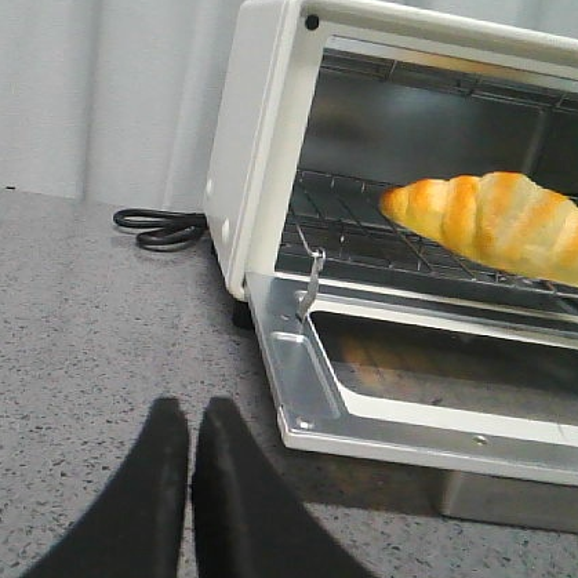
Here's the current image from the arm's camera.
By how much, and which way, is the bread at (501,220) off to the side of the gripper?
right by 171 mm
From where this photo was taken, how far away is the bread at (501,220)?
376 mm
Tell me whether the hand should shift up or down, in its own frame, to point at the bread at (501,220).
down
